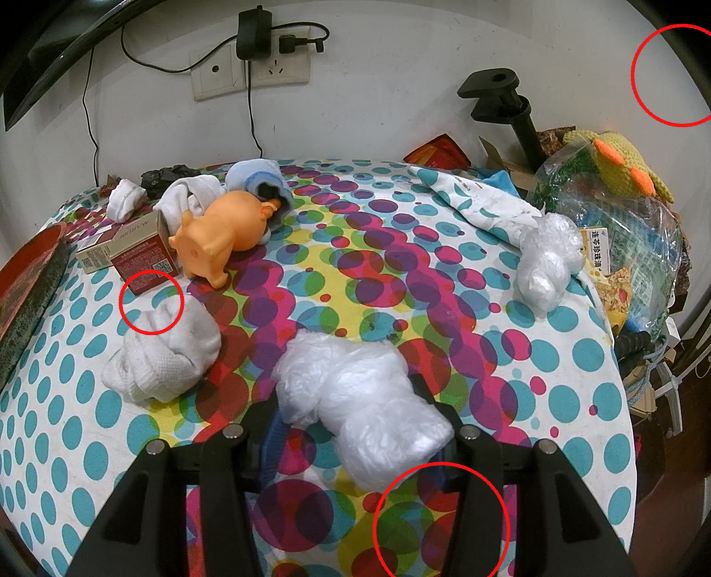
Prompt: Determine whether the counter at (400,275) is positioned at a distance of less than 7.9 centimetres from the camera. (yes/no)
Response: no

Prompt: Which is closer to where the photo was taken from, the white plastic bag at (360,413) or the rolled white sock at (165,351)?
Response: white plastic bag

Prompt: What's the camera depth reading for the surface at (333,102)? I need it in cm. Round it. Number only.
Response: 28

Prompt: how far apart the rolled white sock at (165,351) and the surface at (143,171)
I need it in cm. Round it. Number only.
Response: 45

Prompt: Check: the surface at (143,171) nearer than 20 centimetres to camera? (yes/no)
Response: no

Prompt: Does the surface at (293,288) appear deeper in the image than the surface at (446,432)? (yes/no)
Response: yes

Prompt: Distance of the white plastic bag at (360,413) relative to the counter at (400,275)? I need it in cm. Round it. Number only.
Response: 12

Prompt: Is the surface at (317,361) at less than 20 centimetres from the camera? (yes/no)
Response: yes

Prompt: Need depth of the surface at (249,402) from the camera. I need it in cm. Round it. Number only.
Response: 12

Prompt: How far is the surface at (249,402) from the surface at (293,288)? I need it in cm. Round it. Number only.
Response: 8

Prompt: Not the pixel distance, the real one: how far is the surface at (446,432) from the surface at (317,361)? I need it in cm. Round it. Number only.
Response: 5

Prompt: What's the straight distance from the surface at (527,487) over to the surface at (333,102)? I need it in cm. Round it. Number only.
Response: 40

